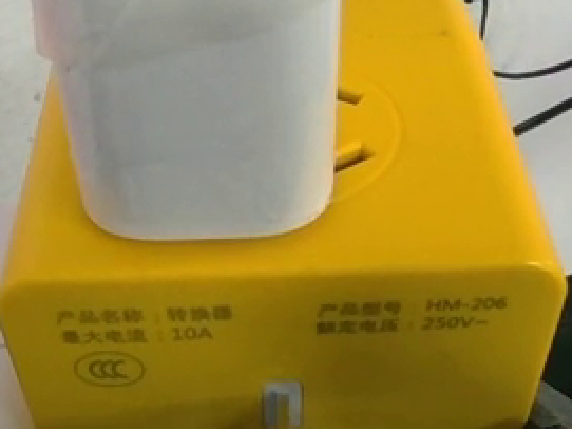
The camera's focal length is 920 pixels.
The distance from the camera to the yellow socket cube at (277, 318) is 9.4 centimetres.
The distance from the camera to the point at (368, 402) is 10.4 centimetres.
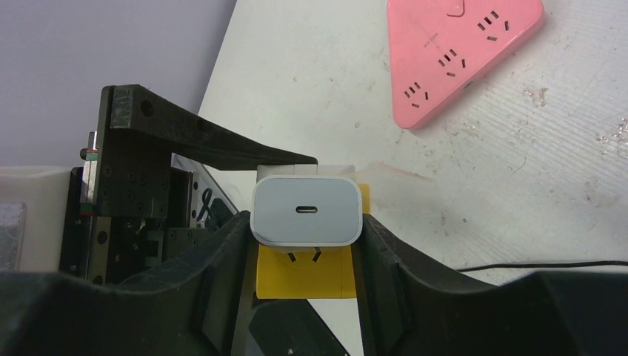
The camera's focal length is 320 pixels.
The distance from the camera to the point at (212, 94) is 63.5 centimetres.
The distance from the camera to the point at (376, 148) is 38.2 centimetres.
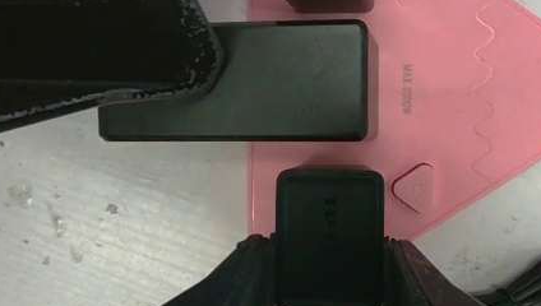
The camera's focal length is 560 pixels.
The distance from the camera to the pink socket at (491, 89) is 16.8 centimetres.
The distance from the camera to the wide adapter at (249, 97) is 13.8 centimetres.
